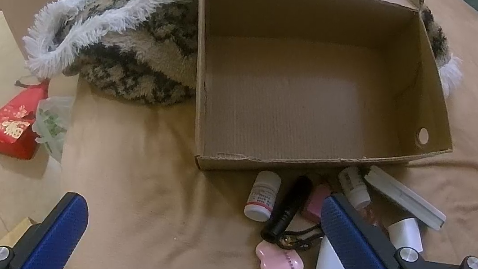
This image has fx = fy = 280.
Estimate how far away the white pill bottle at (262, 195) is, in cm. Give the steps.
Real size ≈ 2.7 cm
Opposite edges: (250, 191), (276, 201)
Size in pixels = sqrt((276 - 250)^2 + (201 - 191)^2) = 28 px
Distance = focal length * real size / size in pixels = 280 * 2.7 / 28 = 27.0 cm
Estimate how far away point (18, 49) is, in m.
1.231
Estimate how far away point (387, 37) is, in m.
0.327
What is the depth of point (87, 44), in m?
0.322
